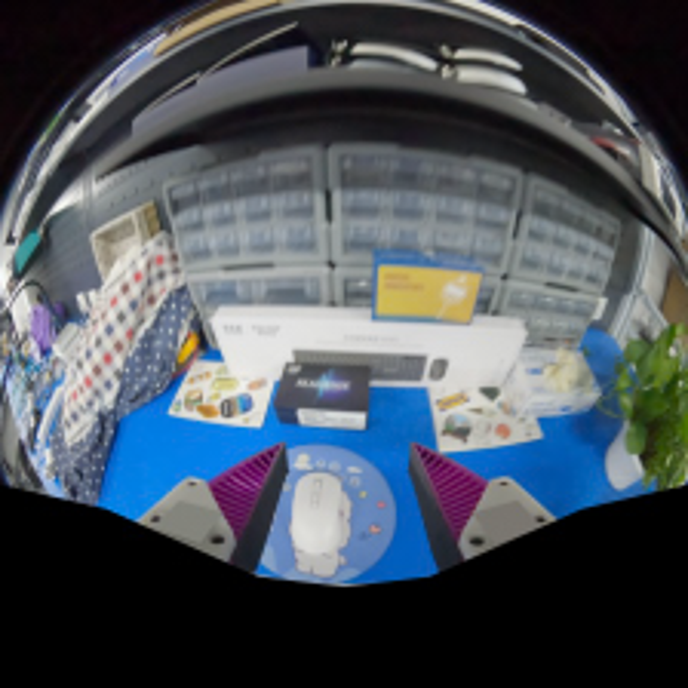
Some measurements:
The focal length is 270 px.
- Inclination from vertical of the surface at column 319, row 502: 83 deg
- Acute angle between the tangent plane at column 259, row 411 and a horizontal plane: 0 deg
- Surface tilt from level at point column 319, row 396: 2 deg
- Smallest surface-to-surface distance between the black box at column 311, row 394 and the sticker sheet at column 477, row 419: 11 cm
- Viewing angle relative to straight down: 49 deg
